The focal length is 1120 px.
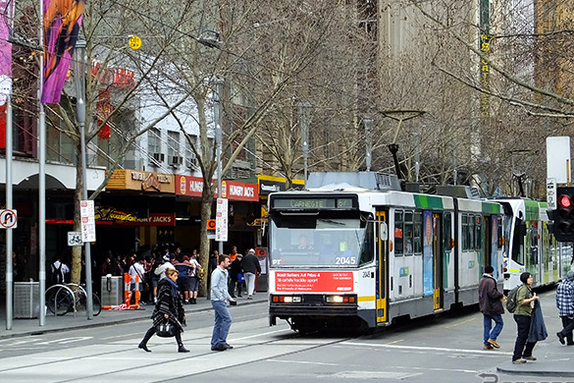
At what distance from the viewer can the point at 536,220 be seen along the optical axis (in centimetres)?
4057

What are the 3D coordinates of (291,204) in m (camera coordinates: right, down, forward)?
(0.10, 0.27, 23.17)

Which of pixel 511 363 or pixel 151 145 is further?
pixel 151 145

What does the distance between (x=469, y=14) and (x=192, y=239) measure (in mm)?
29956

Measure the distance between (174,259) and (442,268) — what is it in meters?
12.4

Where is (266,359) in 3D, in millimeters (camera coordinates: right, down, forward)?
(-356, 2907, 19398)

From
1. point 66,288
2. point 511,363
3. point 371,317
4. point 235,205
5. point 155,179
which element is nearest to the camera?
point 511,363

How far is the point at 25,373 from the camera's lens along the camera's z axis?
1767cm

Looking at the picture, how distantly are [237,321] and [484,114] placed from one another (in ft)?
105

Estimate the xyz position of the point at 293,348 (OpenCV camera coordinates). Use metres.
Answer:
(0.13, 3.00, 21.54)

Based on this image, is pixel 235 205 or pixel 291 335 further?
pixel 235 205

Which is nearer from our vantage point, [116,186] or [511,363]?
[511,363]

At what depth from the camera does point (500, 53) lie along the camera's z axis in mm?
25405

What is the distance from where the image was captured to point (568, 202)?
64.2 ft

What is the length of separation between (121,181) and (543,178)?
39.3 metres

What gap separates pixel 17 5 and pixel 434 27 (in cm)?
1238

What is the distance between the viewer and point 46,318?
104 ft

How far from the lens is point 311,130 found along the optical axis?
50.7 m

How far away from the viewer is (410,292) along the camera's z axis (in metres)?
25.2

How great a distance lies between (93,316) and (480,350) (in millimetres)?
13937

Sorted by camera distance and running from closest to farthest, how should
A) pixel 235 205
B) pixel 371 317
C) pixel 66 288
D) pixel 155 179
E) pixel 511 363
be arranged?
pixel 511 363, pixel 371 317, pixel 66 288, pixel 155 179, pixel 235 205

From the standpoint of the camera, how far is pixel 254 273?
4187cm

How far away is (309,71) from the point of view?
44.9 metres
